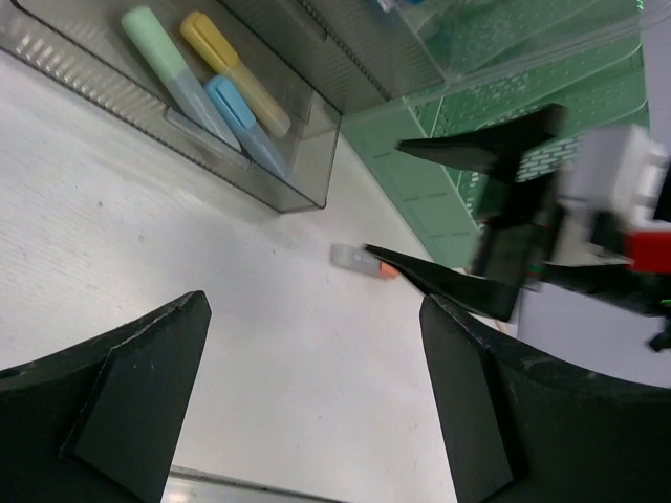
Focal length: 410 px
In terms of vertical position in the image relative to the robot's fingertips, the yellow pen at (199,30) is further up.
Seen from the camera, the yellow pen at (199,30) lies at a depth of 304 millimeters.
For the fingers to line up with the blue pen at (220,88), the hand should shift 79 millimeters to the left.
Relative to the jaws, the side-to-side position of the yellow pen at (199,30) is 92 millimeters to the left.
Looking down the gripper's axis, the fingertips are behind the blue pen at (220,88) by 219 millimeters.
